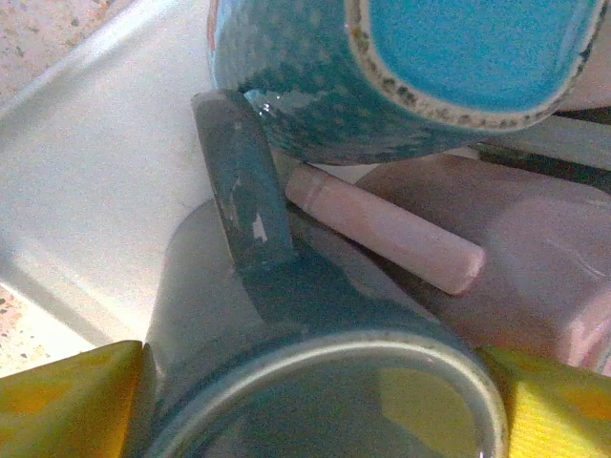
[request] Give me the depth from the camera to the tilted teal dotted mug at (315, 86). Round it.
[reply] 7 cm.
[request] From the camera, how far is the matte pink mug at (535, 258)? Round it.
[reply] 9 cm.
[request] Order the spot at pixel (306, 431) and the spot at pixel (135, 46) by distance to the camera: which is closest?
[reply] The spot at pixel (306, 431).
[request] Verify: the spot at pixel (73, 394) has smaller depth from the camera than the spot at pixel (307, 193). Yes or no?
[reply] Yes.
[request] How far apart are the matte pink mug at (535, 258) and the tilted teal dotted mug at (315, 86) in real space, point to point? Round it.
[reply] 7 cm.
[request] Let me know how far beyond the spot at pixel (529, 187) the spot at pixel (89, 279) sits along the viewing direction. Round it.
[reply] 4 cm.
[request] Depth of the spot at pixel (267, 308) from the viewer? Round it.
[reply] 7 cm.
